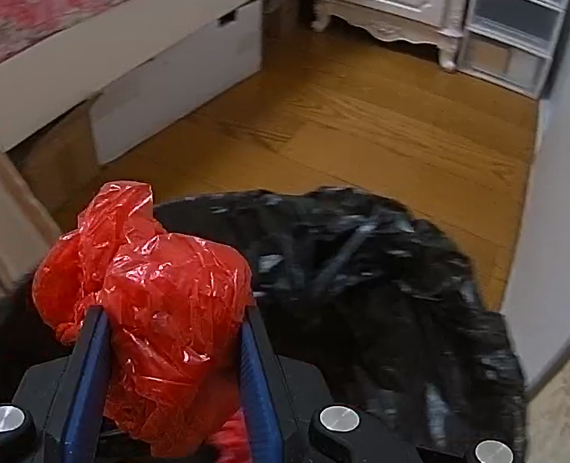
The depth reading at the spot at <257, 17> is 140.0 cm.
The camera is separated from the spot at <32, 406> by 7.9 cm.
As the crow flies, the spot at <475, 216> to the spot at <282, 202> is 95.5 cm.
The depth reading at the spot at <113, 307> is 10.9 cm.
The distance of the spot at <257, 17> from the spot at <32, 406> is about 146.9 cm.
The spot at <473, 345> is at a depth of 25.1 cm.
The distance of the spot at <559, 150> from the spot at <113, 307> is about 108.2 cm.
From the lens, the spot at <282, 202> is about 31.0 cm away.
